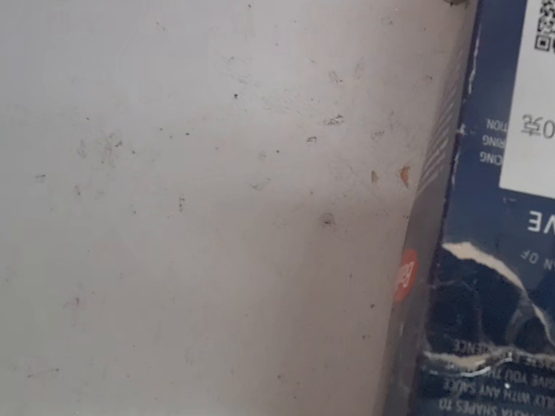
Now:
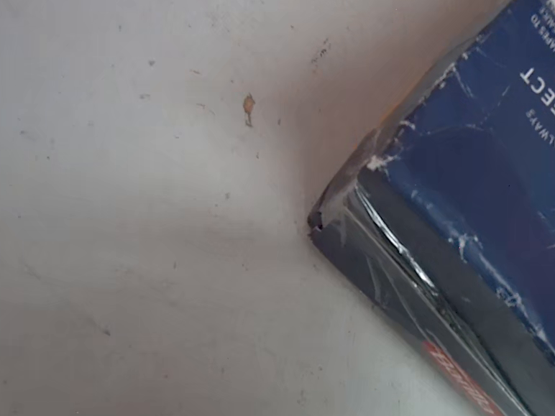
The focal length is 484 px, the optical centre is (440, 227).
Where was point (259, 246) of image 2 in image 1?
out of view
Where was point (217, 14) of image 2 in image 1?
hidden
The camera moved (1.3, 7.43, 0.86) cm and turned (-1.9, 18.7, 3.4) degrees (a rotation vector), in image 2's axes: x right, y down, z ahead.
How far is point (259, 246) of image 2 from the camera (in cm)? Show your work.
In image 1: out of view, so can't triangulate
Depth ≈ 16.0 cm
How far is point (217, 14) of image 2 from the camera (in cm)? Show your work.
In image 1: hidden, so can't triangulate
Depth ≈ 16.6 cm
